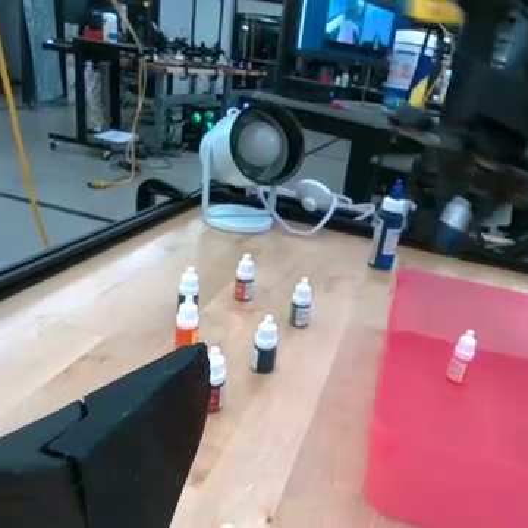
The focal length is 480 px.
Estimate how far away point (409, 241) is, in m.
0.732
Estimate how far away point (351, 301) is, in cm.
52.4
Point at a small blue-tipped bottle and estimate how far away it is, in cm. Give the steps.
Position in the image: (389, 219)
Endpoints: (382, 269), (394, 183)
Apparent size = √((394 - 382)² + (269 - 183)²) = 87 px
Physical size ≈ 11.1 cm
Depth = focal length × physical size / apparent size = 480 × 11.1 / 87 = 61.2 cm
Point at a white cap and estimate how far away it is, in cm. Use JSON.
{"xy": [467, 343], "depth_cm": 41.0}
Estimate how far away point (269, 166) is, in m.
0.622
